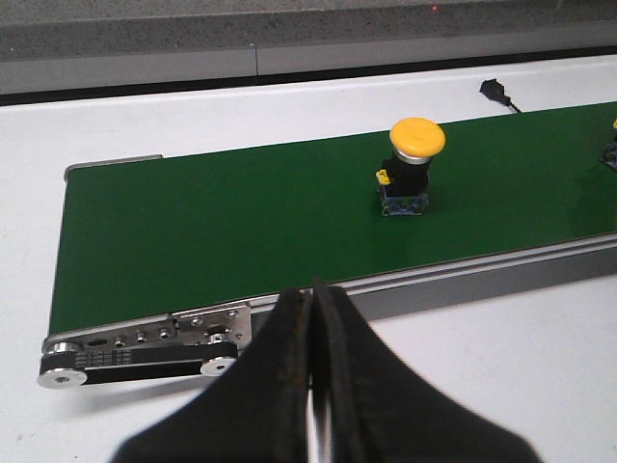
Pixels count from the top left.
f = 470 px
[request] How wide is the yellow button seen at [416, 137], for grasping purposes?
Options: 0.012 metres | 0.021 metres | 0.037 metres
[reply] 0.037 metres
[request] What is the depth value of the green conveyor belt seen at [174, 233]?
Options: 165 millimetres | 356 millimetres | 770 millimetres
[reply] 356 millimetres
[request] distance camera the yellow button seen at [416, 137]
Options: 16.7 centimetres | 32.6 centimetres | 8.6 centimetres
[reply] 32.6 centimetres
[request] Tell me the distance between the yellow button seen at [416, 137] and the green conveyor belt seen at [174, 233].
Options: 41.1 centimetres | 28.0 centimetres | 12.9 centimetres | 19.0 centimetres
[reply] 19.0 centimetres
